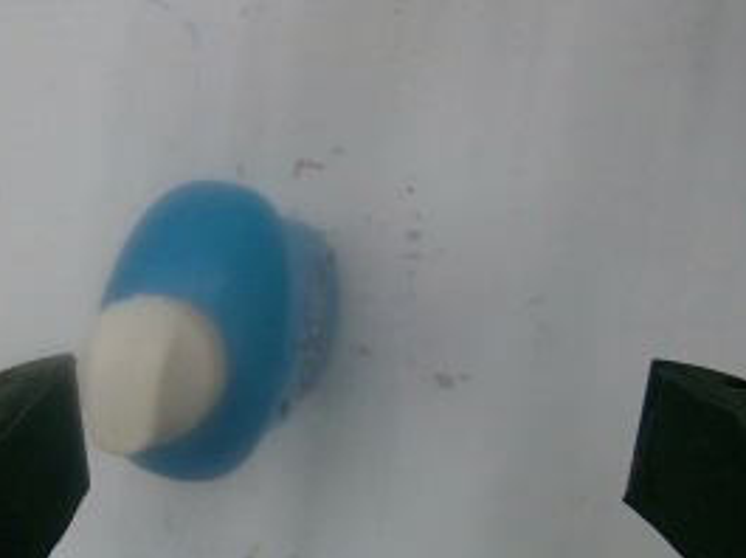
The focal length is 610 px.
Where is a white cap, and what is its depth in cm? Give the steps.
Position in the image: (153, 359)
Endpoints: (126, 299), (172, 438)
Size in the image = sqrt((172 - 126)**2 + (438 - 299)**2) = 146 px
True size ~ 3.2 cm
Distance from the camera = focal length * true size / size in the image = 610 * 3.2 / 146 = 13.4 cm
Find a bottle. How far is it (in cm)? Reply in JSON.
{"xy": [212, 333], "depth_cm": 14.0}
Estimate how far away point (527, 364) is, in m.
0.30
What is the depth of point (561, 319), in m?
0.30
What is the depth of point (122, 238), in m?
0.33
